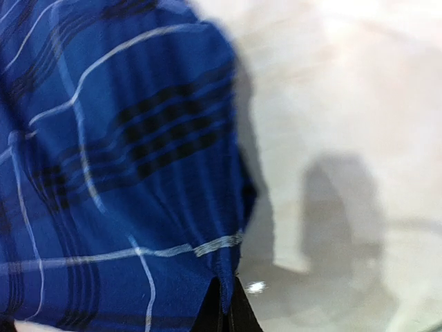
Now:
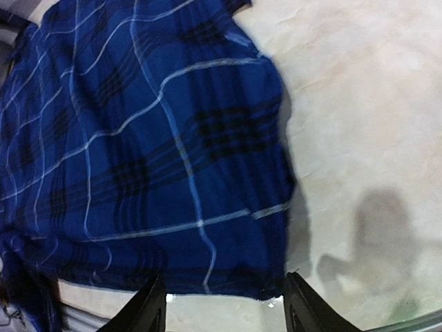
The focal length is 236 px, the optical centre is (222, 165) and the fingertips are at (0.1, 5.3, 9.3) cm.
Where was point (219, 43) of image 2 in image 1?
[148, 13]
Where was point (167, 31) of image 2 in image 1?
[91, 11]
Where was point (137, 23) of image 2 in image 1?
[62, 7]
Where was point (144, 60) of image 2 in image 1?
[62, 53]
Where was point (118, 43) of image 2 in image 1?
[39, 34]
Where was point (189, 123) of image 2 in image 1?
[110, 129]
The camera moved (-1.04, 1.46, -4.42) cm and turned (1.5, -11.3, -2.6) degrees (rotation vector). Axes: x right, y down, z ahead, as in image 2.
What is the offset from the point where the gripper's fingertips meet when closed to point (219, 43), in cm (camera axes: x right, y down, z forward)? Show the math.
Same point in image 1: (148, 13)
Lens distortion: too large to triangulate
Depth: about 16.8 cm
Right of the camera: about -0.2 cm
Down from the camera: about -9.5 cm
Offset = (right, down, depth) - fingertips = (-0.2, -9.5, 16.8) - (0.1, 5.3, 9.3) = (-0.3, -14.8, 7.5) cm
Between the fingers? no
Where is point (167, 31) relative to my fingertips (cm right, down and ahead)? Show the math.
Same point in image 1: (91, 11)
Lens distortion: too large to triangulate
Depth: about 17.9 cm
Right of the camera: about -4.8 cm
Down from the camera: about -11.6 cm
Offset = (right, down, depth) - fingertips = (-4.8, -11.6, 17.9) - (0.1, 5.3, 9.3) = (-4.9, -16.9, 8.6) cm
Between the fingers? no
